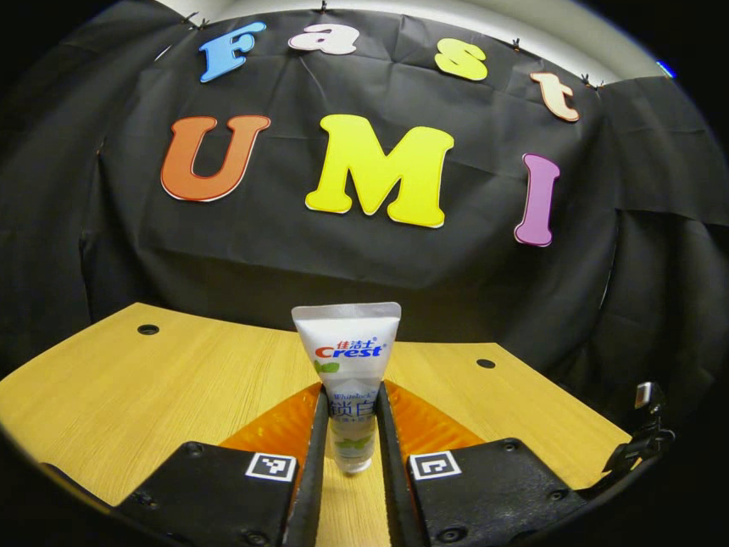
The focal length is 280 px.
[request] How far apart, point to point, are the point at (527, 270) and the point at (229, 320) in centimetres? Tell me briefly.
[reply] My estimate is 87.7 centimetres.
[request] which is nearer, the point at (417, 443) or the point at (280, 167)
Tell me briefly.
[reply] The point at (417, 443) is closer to the camera.
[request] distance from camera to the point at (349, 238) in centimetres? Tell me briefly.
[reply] The point at (349, 238) sits about 63.9 centimetres away.
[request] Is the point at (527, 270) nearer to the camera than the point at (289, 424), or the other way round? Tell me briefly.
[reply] That's the point at (289, 424).
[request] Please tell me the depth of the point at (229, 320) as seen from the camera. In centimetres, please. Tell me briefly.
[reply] The depth is 64.3 centimetres.
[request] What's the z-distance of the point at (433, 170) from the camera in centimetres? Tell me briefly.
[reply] Estimated at 63.6 centimetres.
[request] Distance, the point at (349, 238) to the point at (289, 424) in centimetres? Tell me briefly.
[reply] About 56.8 centimetres.
